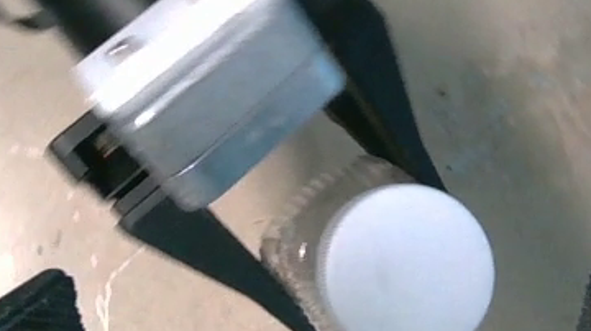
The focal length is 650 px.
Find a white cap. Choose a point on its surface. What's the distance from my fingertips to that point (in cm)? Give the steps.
Where the fingertips would meet: at (330, 300), depth ≈ 9.6 cm
White cap: at (406, 269), depth ≈ 14.1 cm
Forward = object depth − fingertip depth = 14.1 − 9.6 = 4.5 cm
Right of the fingertips ≈ 1.7 cm
Down from the fingertips ≈ 0.9 cm
Distance = √(forward² + right² + down²) = √(4.5² + 1.7² + 0.9²) = 4.9 cm
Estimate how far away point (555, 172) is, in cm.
36.9
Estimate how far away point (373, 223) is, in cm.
14.3
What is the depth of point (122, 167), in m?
0.18
